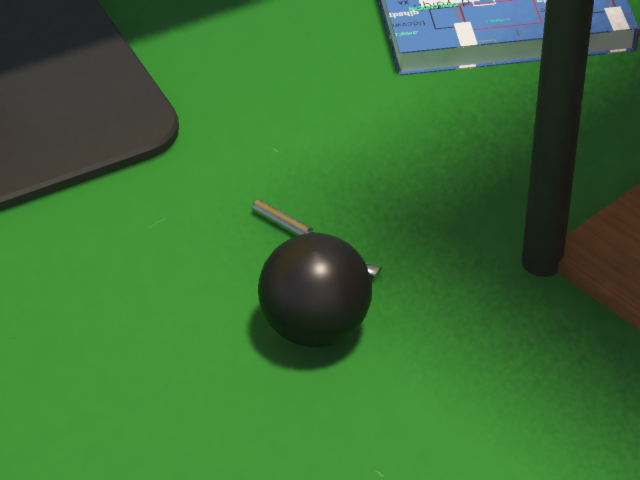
the ball seen at (x=315, y=289) depth (cm) = 88
sensor-to-point at (x=398, y=376) distance (cm) = 91
nearer of the point at (x=207, y=118) and the point at (x=604, y=422) = point at (x=604, y=422)
depth at the point at (x=269, y=60) (cm) = 108
